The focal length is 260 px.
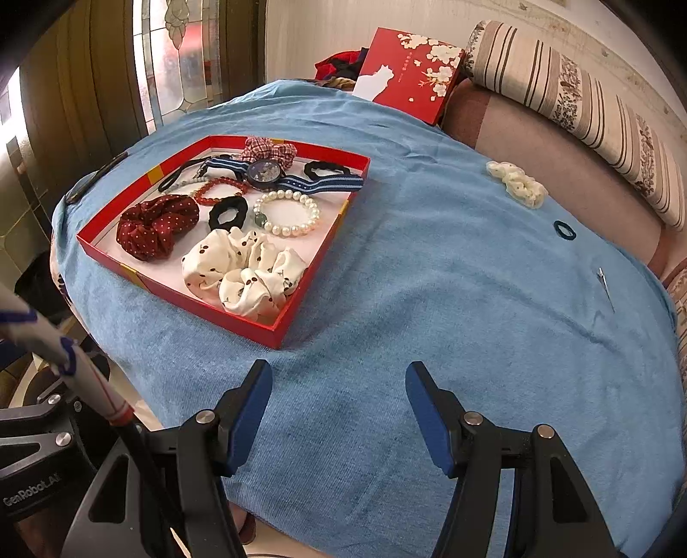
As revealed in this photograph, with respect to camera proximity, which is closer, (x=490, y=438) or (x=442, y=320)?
(x=490, y=438)

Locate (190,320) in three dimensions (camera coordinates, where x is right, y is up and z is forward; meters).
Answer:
(-0.110, -0.018, 0.172)

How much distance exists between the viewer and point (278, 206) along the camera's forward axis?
0.248 m

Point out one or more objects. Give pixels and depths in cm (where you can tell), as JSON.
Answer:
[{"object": "pearl bracelet", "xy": [292, 232]}, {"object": "cream scrunchie", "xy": [518, 183], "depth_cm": 35.0}, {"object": "blue cloth", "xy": [430, 301], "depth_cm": 20.8}, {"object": "white spotted scrunchie", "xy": [245, 271], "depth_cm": 15.9}, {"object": "red bead bracelet", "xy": [219, 187]}, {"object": "black hair tie", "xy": [241, 206]}]

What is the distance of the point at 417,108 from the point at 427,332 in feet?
1.850

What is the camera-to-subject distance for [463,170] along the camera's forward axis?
15.05 inches

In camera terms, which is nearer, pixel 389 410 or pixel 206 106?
pixel 389 410

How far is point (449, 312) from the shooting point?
204 mm

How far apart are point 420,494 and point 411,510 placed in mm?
12

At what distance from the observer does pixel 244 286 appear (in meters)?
0.151

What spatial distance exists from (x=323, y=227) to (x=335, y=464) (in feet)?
0.640

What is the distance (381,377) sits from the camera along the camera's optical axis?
0.546ft

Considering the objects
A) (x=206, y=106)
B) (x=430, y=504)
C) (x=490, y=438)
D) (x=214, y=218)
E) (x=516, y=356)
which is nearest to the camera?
(x=490, y=438)

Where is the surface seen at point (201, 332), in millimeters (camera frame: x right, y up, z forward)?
(-99, -26, 169)

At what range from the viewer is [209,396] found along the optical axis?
5.73 inches

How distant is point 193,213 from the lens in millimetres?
210

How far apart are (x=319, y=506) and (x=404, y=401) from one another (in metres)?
0.086

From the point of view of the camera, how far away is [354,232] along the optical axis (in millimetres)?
249
